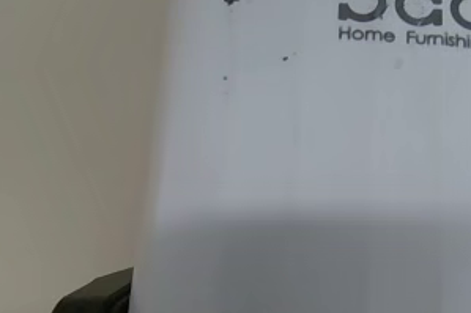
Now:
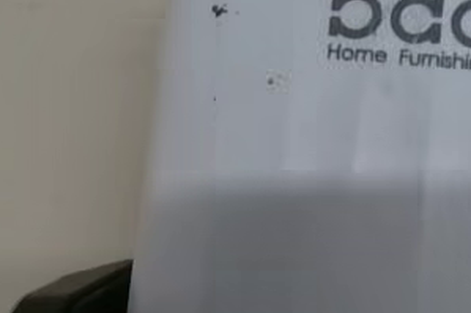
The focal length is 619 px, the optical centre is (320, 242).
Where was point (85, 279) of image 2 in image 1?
on the gripper
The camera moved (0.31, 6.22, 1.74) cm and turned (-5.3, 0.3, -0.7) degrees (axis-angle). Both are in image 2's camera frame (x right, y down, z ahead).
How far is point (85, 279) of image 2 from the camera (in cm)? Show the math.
In image 1: it moves with the camera, so can't triangulate
Depth ~ 8.2 cm
